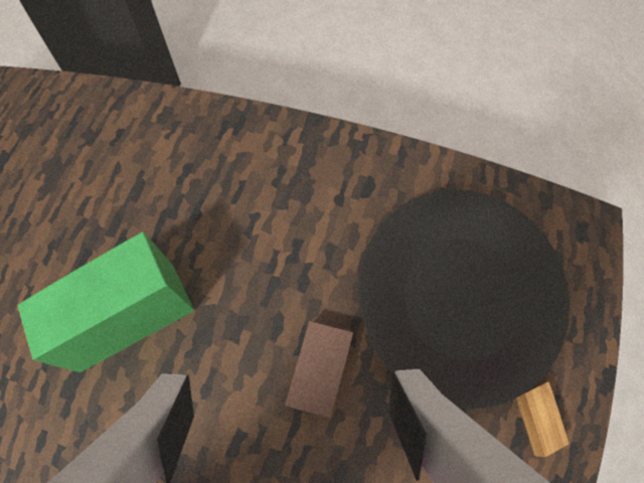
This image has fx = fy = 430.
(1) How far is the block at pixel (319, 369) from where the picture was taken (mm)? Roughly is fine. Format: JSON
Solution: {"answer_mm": 353}
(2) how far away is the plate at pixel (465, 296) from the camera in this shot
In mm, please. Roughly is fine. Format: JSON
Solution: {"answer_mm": 397}
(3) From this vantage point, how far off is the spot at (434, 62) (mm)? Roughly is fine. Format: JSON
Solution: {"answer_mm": 1460}
